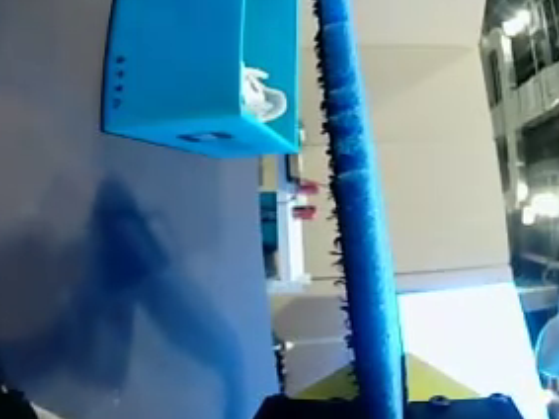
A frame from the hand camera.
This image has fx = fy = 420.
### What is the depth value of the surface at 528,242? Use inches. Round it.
Measured from the camera, the surface at 528,242 is 222 in away.

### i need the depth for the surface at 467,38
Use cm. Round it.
In camera coordinates, the surface at 467,38 has a depth of 245 cm.

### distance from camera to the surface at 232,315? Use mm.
The depth of the surface at 232,315 is 740 mm.

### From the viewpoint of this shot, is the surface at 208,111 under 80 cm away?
yes

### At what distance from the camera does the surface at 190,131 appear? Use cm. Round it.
From where the picture was taken, the surface at 190,131 is about 41 cm away.

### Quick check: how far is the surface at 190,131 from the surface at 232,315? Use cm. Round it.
A string stretched from the surface at 190,131 to the surface at 232,315 would measure 42 cm.

